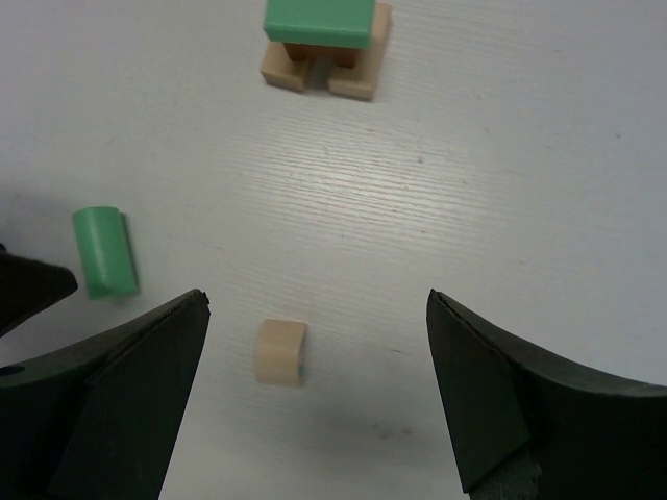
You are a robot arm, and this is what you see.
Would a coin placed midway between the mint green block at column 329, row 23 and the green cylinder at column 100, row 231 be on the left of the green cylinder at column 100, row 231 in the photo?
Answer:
no
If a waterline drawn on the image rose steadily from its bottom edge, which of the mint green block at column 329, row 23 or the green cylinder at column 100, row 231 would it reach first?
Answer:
the green cylinder
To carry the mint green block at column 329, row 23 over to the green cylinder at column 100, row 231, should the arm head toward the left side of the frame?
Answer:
yes
